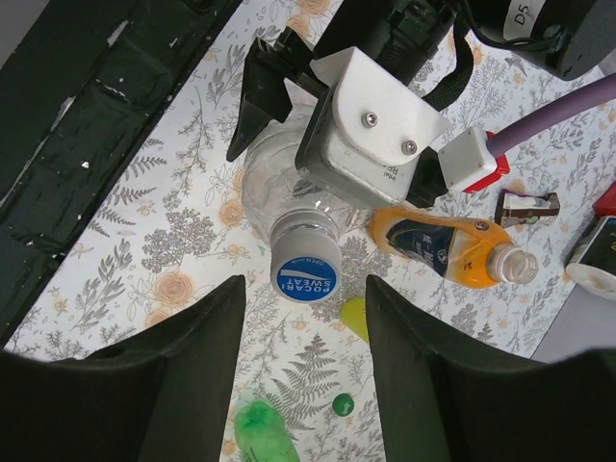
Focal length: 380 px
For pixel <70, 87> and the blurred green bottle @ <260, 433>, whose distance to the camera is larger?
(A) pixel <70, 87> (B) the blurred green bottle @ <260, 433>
B
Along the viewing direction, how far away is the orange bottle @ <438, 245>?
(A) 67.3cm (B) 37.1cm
B
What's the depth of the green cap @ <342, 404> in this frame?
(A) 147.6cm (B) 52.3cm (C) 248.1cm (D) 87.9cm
B
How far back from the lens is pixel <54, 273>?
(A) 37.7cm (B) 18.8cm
A
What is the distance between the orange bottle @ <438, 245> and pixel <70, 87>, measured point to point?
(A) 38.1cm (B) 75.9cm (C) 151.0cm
A
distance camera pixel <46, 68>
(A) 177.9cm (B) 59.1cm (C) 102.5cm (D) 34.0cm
D
